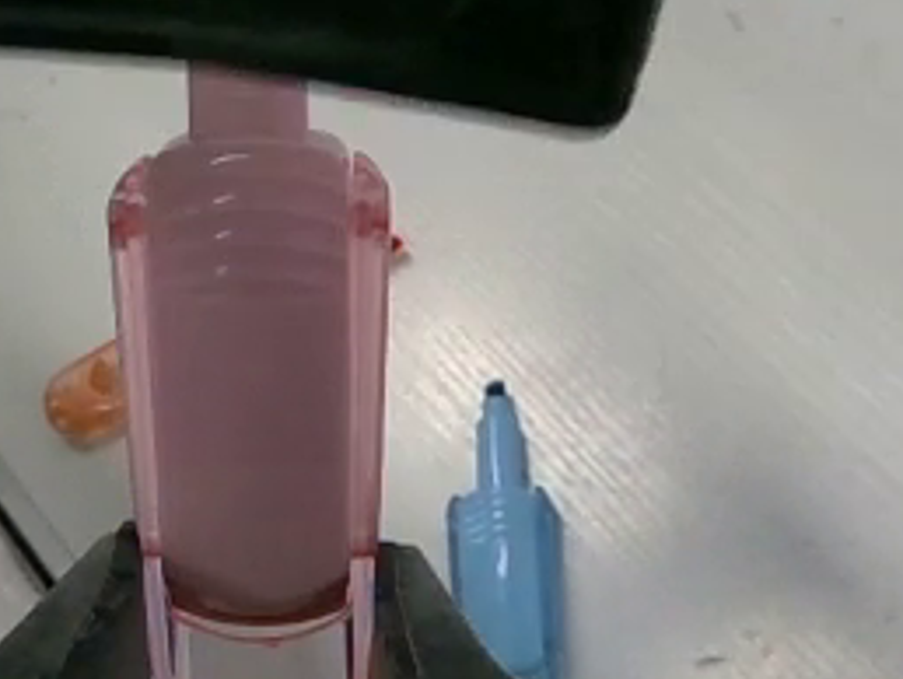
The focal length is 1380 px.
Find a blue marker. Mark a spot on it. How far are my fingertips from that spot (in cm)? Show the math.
Where the fingertips would meet: pixel (259, 576), depth ≈ 14.9 cm
Blue marker: pixel (505, 533), depth ≈ 33.7 cm
Ahead = object depth − fingertip depth = 33.7 − 14.9 = 18.8 cm
Right of the fingertips ≈ 5.3 cm
Down from the fingertips ≈ 1.4 cm
Total distance = √(ahead² + right² + down²) = √(18.8² + 5.3² + 1.4²) = 19.6 cm
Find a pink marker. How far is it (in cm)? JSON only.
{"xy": [250, 225], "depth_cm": 12.6}
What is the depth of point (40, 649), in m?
0.11
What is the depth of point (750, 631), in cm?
32.1
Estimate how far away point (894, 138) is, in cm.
35.2
